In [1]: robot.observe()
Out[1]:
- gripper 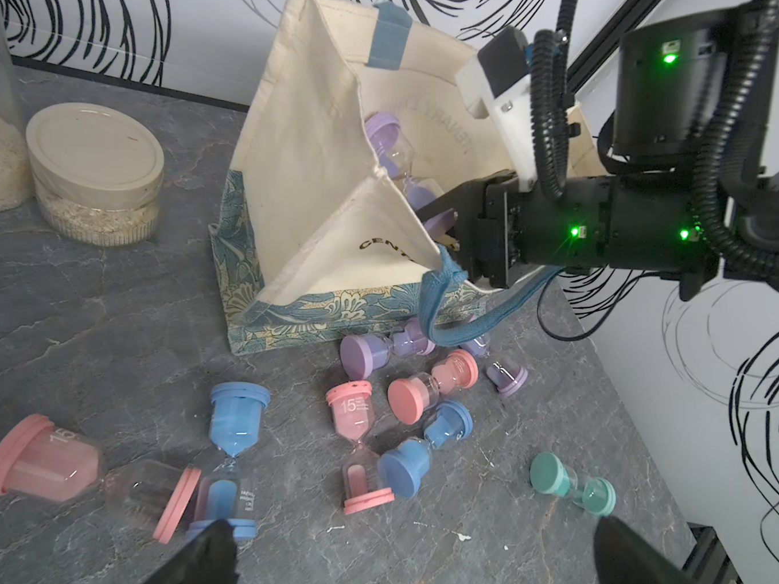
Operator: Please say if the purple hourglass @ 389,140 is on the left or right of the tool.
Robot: left
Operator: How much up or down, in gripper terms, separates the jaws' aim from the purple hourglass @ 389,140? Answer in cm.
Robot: up by 5.8 centimetres
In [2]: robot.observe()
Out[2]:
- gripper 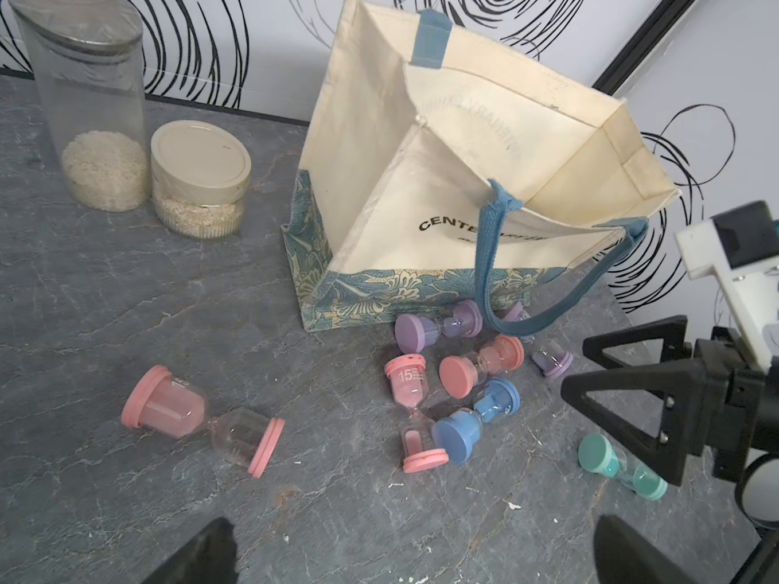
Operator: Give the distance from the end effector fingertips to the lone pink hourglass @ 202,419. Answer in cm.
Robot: ~27.4 centimetres
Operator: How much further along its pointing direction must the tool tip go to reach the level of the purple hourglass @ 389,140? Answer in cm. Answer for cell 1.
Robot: ~33.7 centimetres
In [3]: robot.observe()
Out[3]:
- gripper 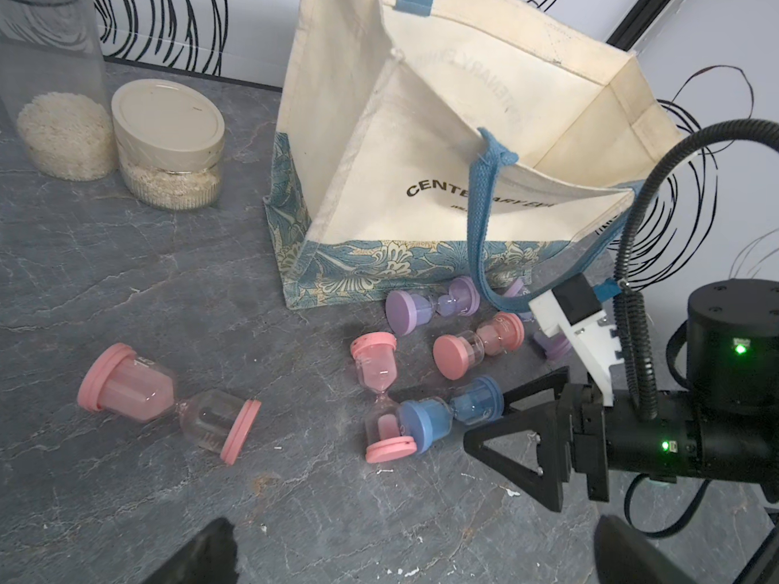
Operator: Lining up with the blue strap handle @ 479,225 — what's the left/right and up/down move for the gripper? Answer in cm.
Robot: right by 4.7 centimetres, up by 1.6 centimetres
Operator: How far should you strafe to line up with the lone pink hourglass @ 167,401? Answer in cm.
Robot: left by 17.1 centimetres
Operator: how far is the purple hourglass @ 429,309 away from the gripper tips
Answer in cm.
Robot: ~31.4 centimetres
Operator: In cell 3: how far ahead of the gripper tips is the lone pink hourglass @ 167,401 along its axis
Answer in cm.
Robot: ~15.0 centimetres
